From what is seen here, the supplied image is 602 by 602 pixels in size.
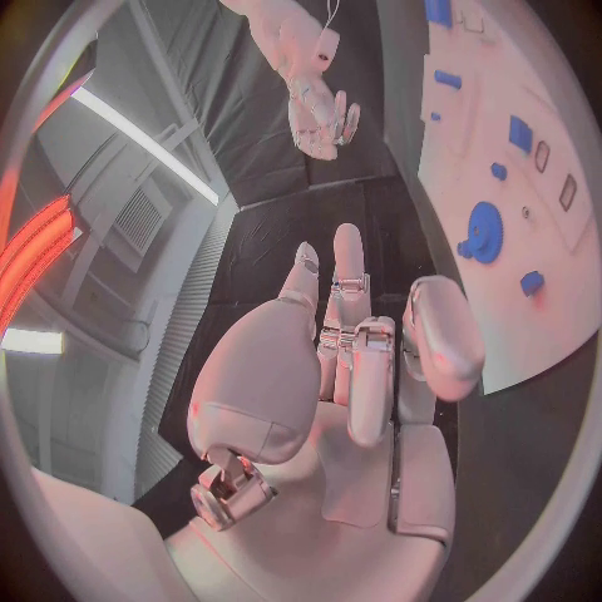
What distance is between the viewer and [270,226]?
1.141 meters

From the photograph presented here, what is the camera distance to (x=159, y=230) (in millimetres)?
1552

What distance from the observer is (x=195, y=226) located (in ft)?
5.122

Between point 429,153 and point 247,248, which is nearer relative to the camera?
point 429,153

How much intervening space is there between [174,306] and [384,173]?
70.07 inches

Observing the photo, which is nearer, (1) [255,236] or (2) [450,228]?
(2) [450,228]

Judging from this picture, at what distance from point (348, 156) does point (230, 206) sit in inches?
45.80

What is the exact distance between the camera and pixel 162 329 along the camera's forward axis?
3.763 feet

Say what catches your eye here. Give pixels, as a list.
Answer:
- board (502,151)

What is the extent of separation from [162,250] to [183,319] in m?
0.986

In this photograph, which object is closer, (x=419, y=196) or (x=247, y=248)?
(x=419, y=196)

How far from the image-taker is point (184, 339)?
101.2 centimetres

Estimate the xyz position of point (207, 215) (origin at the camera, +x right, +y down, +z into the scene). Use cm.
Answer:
(-105.3, -78.7, 160.3)

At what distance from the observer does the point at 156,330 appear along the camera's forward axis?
1156 millimetres

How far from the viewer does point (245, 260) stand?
1081 mm

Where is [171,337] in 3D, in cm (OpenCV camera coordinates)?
(-101.5, 20.6, 106.7)

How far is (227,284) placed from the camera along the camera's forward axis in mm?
1046

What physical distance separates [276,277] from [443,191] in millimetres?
827
